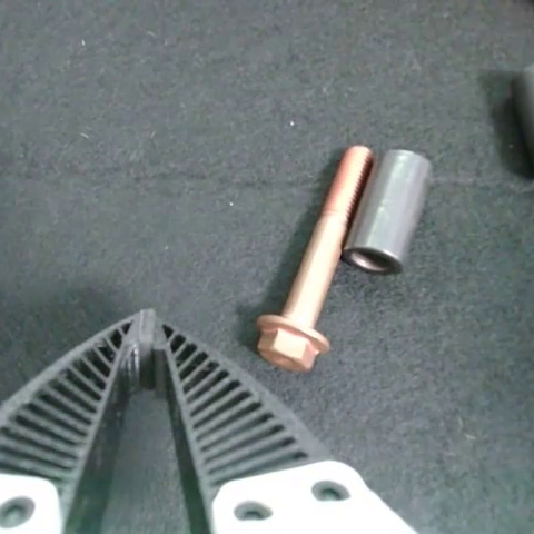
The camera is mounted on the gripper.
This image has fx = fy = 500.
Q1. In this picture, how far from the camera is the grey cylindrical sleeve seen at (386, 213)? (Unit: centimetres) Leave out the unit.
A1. 14.4

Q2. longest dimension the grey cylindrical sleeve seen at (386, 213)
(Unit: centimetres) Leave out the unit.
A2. 3.7

